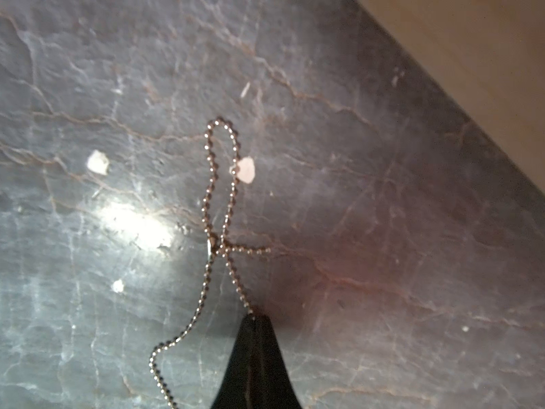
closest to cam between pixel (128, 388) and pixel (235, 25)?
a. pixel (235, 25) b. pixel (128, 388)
a. pixel (235, 25)

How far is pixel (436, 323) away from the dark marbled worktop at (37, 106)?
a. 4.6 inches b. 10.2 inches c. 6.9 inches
c. 6.9 inches

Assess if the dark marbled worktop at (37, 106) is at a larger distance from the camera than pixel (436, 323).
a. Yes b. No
b. No

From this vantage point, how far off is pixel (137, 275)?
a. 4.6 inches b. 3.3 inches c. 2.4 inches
b. 3.3 inches

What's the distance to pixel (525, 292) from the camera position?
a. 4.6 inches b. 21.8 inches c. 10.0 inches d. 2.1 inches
a. 4.6 inches

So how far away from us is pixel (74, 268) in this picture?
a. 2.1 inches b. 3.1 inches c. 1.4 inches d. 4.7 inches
b. 3.1 inches

